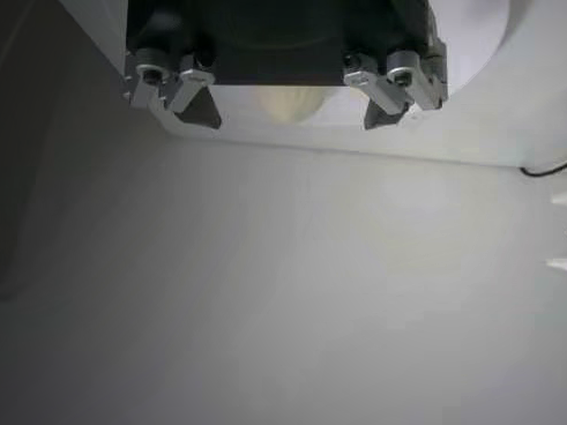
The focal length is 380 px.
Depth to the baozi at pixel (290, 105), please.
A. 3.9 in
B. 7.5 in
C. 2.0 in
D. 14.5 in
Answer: D
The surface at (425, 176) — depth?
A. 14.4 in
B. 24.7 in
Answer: B
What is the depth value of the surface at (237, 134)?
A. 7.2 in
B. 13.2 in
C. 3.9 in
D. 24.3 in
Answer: D
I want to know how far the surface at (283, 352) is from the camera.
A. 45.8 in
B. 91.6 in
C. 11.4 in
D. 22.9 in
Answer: D
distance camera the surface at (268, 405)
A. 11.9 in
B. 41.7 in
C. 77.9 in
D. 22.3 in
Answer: D
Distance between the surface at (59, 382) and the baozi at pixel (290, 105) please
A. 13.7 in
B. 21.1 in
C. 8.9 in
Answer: B
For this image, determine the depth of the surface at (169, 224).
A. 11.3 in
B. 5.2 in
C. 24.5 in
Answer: C
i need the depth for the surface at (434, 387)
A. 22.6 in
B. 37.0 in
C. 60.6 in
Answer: A
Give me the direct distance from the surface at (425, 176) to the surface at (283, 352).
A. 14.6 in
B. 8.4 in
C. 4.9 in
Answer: A
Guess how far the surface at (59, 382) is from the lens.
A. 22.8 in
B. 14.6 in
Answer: A
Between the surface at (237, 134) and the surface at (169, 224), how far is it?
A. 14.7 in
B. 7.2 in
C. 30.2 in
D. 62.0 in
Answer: B
